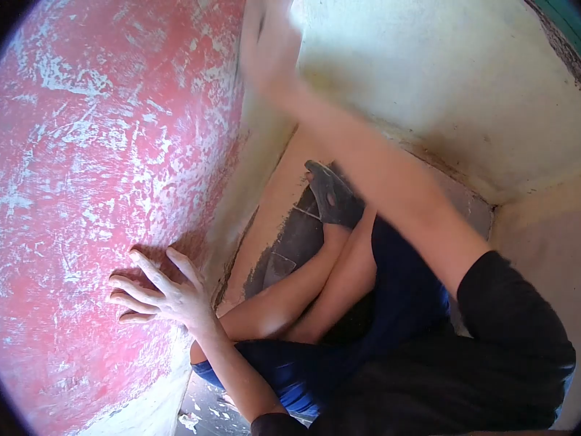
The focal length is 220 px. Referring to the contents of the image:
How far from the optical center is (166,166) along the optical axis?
0.226 m

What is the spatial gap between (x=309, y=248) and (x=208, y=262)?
0.847 feet

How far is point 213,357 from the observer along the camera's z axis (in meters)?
0.309

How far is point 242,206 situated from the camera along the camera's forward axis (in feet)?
1.622

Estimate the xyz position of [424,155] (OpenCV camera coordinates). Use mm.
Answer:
(376, -177, 534)

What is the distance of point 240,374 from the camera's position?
310 millimetres

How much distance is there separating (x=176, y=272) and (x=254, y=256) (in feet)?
0.898

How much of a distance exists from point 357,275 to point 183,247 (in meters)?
0.325

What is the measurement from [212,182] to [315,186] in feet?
0.797

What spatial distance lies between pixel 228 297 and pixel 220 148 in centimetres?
41.4

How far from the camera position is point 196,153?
27.1cm

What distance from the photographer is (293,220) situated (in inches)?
23.33

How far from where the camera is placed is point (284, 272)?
571 mm

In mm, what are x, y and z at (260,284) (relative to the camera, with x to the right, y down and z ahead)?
(-81, 176, 576)

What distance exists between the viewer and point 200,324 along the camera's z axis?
30.7 centimetres

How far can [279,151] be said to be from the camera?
56.5 cm

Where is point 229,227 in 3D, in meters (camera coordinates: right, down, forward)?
(-0.133, 0.020, 0.472)

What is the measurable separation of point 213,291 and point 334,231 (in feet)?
1.058
